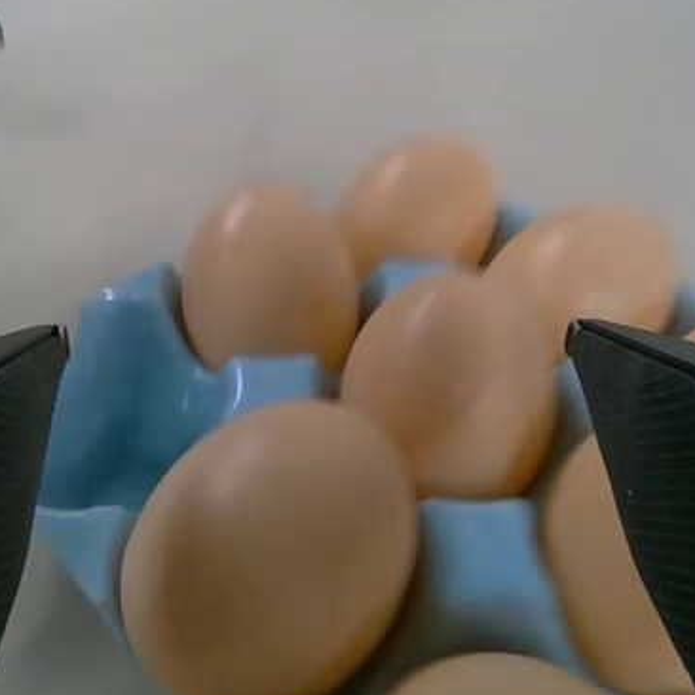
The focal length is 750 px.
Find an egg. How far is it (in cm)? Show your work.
Pixel: (274, 557)
Opposite edges: (150, 671), (394, 449)
Apparent span = √((394 − 150)² + (671 − 449)²) = 330 px
Physical span ≈ 5.2 cm
Distance from the camera = focal length × physical span / apparent span = 750 × 5.2 / 330 = 11.8 cm
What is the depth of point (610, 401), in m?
0.095
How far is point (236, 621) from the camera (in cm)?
10.9
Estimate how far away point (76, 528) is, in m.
0.131
